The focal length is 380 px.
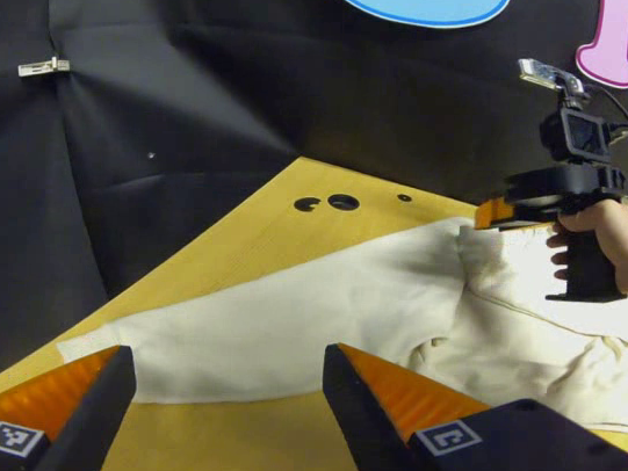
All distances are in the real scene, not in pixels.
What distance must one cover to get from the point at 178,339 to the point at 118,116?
0.52 meters

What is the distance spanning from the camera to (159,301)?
40.2 cm

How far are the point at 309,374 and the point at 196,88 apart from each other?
0.60 metres

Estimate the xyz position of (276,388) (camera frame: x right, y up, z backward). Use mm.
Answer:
(-28, -168, -333)

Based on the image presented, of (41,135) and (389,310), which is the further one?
(41,135)

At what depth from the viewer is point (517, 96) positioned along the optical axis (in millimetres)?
487

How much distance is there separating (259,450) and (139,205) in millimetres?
610

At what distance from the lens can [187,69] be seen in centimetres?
62.0

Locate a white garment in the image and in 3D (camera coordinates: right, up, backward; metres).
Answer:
[301, 319], at (-0.011, -0.107, -0.410)

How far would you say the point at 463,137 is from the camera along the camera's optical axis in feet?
1.92

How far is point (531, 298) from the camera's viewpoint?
476 mm

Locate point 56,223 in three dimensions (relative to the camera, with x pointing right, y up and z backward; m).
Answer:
(-0.499, 0.014, -0.600)

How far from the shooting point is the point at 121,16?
512mm

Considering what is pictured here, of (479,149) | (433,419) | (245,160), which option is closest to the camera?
(433,419)

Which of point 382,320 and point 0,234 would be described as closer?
point 382,320

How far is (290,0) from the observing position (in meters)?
0.49

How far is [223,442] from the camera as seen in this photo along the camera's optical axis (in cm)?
27.6

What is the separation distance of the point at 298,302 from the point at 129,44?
60.6cm
